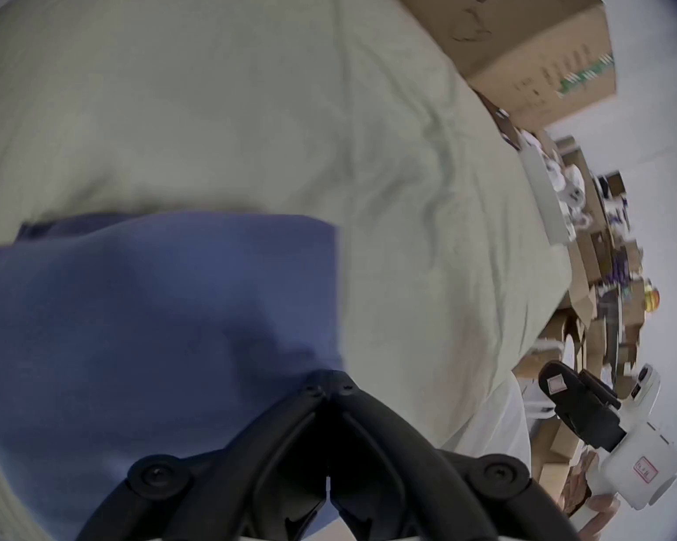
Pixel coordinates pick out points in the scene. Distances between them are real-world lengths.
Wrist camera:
Euclidean the spot at (371,379)–the spot at (358,235):
0.103 metres
more distant of the spot at (454,430) / the spot at (298,163):
the spot at (454,430)
more distant: the spot at (518,146) or the spot at (358,235):
the spot at (518,146)
the spot at (514,223) camera distance:
0.364 metres
the spot at (371,379) or the spot at (403,223) farther away:
the spot at (403,223)
